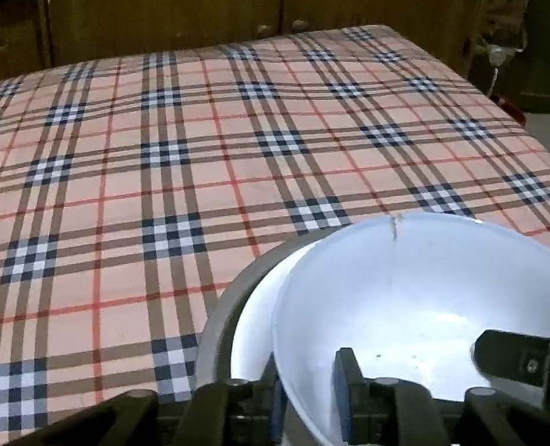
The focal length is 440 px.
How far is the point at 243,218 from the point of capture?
0.293 metres

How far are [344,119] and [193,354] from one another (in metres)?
0.280

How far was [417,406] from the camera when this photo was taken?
0.085m

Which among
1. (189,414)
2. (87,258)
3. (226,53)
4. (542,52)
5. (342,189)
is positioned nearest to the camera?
(189,414)

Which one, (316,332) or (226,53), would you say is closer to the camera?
(316,332)

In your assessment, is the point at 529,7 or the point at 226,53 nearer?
the point at 226,53

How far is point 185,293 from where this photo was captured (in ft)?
0.793

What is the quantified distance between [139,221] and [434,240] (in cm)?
19.2

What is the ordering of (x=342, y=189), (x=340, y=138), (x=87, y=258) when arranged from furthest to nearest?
(x=340, y=138) → (x=342, y=189) → (x=87, y=258)

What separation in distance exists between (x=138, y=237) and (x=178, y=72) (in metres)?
0.255

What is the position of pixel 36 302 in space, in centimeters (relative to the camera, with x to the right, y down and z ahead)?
(-14.3, 4.3, 23.0)

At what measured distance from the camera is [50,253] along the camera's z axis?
25.9cm

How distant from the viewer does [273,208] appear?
0.302 meters

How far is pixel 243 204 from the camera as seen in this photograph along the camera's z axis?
304 mm

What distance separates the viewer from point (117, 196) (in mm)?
304

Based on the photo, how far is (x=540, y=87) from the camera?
150.8 centimetres

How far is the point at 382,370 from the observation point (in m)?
0.169

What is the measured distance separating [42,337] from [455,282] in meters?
0.213

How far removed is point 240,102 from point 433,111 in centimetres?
20.1

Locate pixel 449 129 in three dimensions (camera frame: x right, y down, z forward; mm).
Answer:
(173, -97, 410)

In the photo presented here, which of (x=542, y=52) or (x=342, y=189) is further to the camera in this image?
(x=542, y=52)

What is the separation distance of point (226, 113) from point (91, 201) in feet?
0.521

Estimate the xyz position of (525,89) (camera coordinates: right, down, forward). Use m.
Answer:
(0.982, -0.560, 1.492)
